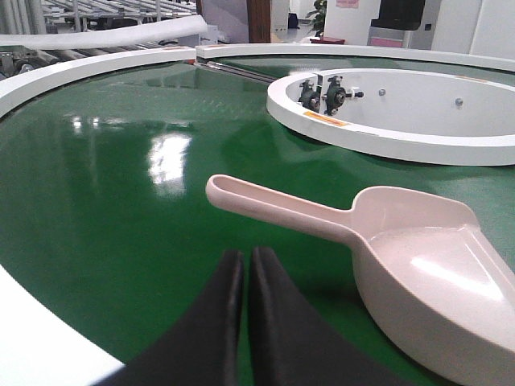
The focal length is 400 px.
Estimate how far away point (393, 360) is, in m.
0.28
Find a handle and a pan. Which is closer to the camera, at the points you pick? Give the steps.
Handle: at (233, 195), depth ≈ 30.0 cm
Pan: at (435, 285), depth ≈ 35.0 cm
Comparison: 30.0 < 35.0
Answer: handle
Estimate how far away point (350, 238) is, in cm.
30.0
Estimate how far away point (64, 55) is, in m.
1.56
